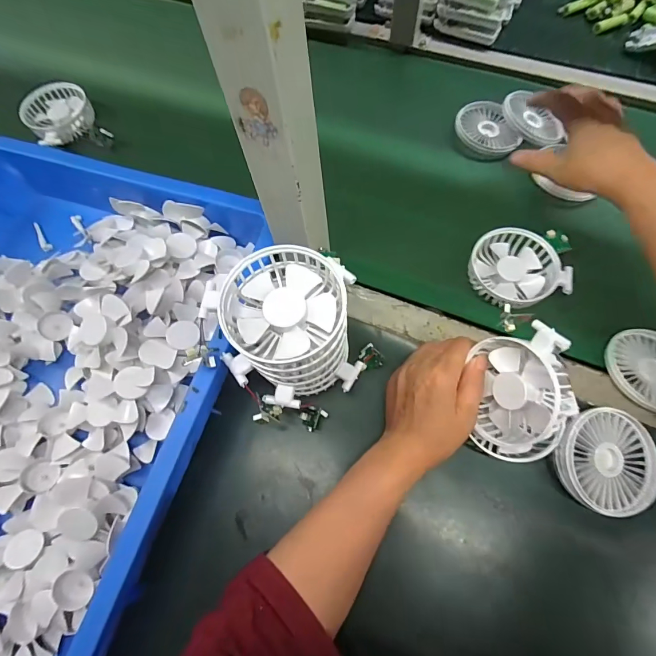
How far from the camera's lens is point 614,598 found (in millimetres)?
339

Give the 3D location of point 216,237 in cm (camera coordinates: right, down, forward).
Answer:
(-12.5, -10.2, 42.3)

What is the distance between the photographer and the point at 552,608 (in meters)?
0.36

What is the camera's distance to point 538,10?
0.57 meters

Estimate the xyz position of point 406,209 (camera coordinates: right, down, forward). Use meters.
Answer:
(0.104, -0.157, 0.499)

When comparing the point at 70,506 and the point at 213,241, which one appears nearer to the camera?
the point at 70,506

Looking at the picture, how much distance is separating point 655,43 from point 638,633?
2.259 ft

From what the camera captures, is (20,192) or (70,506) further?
(20,192)

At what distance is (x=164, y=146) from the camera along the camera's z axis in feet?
1.88

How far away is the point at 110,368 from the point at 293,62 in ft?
1.01

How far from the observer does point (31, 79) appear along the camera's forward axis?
23.60 inches

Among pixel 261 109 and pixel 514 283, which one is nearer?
pixel 261 109

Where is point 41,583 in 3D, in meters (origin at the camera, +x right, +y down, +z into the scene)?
(-0.239, 0.213, 0.313)

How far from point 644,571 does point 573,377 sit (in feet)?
0.58

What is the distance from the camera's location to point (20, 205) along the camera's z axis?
0.47m

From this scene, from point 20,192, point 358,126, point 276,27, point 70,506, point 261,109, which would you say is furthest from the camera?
point 358,126

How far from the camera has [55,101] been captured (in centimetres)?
53.6

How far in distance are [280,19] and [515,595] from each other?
0.50 meters

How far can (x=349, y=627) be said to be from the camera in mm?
362

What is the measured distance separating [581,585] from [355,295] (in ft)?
1.17

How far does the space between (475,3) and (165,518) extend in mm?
735

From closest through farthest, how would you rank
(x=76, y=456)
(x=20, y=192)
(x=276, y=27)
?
1. (x=276, y=27)
2. (x=76, y=456)
3. (x=20, y=192)

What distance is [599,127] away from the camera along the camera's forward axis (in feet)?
1.11
